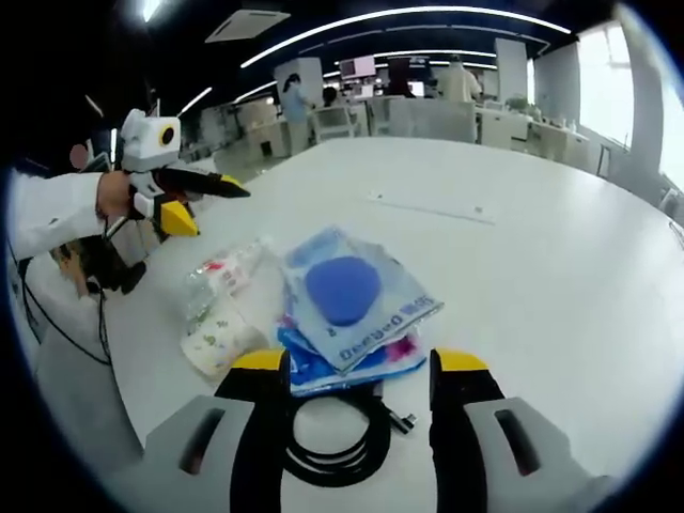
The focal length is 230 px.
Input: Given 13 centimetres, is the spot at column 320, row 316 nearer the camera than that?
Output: No
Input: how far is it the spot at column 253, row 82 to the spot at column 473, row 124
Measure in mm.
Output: 5503 millimetres
